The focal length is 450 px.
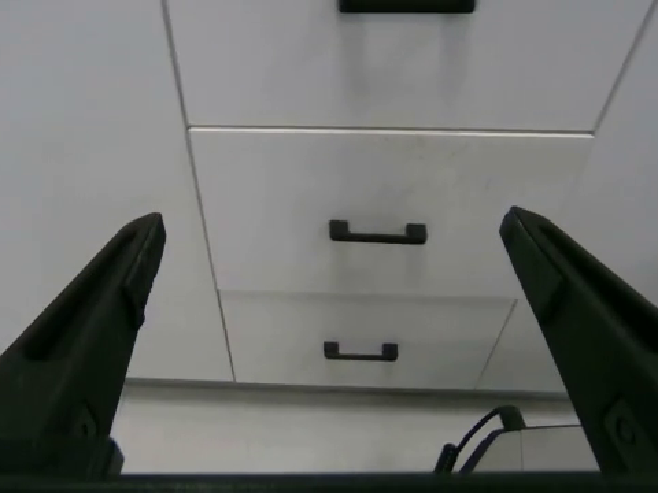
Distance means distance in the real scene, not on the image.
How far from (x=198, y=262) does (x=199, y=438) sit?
1.153ft

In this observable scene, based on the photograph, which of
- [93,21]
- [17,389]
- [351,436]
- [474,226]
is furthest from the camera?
[351,436]

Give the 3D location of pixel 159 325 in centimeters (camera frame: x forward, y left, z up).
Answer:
(59.1, 22.9, -10.7)

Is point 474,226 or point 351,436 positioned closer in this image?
point 474,226

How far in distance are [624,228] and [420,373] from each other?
1.077 feet

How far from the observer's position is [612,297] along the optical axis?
9.5cm

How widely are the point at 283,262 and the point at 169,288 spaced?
0.151m

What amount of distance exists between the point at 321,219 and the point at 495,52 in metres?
0.220

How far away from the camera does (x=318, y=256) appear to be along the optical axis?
51.0 cm

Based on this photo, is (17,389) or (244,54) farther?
(244,54)

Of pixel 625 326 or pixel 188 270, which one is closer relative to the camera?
pixel 625 326

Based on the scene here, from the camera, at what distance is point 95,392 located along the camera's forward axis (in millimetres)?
83

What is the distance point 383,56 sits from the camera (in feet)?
1.218

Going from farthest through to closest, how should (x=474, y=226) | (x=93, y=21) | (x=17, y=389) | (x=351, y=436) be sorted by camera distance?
(x=351, y=436) → (x=474, y=226) → (x=93, y=21) → (x=17, y=389)

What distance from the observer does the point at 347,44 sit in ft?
1.195

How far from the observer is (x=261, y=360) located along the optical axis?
64.7 centimetres

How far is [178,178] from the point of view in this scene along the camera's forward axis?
0.443m

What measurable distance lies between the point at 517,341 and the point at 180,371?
0.486 meters

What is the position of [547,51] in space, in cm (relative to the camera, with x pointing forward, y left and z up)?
(37.2, -17.6, 15.8)

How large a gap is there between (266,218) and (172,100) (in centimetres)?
14.9

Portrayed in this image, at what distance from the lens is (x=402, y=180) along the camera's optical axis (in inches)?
17.57

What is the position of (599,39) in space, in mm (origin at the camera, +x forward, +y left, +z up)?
(367, -214, 165)

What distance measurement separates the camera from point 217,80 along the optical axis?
380 mm
